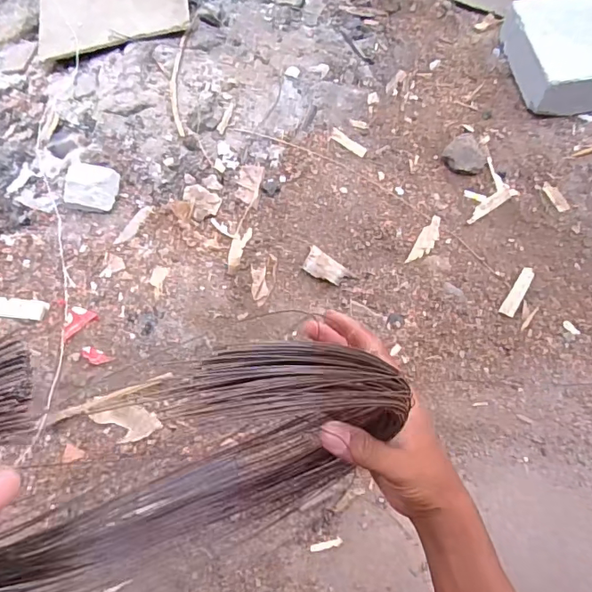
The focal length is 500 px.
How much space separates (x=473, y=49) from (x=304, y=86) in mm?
293

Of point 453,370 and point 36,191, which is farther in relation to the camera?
point 36,191

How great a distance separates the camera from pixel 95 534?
403mm

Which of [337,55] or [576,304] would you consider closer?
[576,304]

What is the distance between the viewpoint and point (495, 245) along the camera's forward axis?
0.716 m

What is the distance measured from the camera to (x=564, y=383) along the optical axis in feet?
2.123

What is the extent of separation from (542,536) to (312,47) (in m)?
0.789

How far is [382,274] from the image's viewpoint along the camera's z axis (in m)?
0.711

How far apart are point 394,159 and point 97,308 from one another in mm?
486

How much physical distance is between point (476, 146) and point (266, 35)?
16.24 inches

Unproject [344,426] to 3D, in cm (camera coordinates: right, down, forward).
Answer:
(3.2, 8.7, 33.3)

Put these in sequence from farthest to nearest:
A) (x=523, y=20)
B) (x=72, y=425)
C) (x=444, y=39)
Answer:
(x=444, y=39)
(x=523, y=20)
(x=72, y=425)

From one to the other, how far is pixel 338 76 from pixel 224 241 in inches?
13.70

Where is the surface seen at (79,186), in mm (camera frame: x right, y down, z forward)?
(-316, -160, 731)

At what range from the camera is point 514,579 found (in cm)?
56.2

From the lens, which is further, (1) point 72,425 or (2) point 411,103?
(2) point 411,103

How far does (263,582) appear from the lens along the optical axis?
576mm

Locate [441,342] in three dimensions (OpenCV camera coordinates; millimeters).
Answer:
(198, 63, 678)

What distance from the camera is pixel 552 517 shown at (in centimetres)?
58.4

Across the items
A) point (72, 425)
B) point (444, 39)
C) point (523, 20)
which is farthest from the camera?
point (444, 39)

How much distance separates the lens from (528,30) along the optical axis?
73.6 cm

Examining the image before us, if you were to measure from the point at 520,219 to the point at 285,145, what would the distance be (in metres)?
0.368

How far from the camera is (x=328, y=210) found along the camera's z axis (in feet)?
2.377
